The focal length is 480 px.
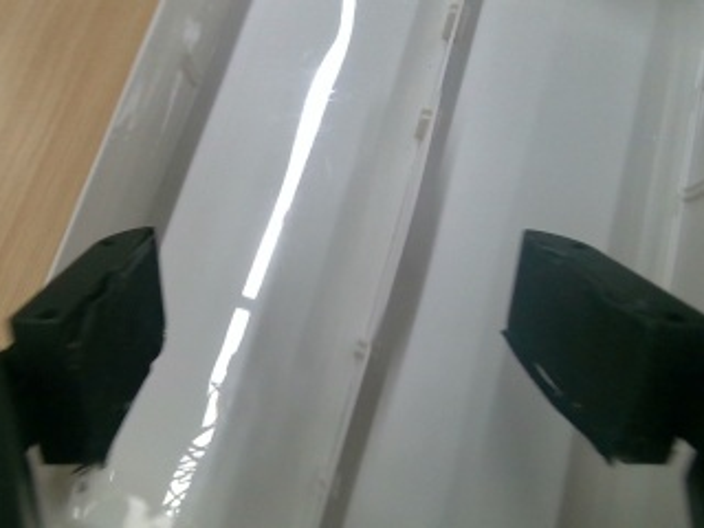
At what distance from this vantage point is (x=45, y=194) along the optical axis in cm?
26.9

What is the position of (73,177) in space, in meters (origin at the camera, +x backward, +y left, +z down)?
(-0.271, 0.167, -0.052)

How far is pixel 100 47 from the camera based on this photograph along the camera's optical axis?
29.0 cm

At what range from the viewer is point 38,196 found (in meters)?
0.269

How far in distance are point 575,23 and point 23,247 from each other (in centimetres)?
31.9

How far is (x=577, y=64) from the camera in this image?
0.759ft

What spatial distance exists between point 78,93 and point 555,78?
10.68 inches

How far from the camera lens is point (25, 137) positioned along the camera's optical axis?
27.7cm

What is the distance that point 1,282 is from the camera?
25.9cm

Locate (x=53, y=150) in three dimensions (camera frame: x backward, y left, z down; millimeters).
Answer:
(-275, 182, -69)

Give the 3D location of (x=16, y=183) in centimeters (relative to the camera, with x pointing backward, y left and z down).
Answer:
(-27.1, 20.4, -4.9)

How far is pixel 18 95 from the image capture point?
0.930ft

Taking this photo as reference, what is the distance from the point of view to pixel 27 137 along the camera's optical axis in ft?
0.910

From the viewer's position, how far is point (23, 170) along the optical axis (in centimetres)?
27.3
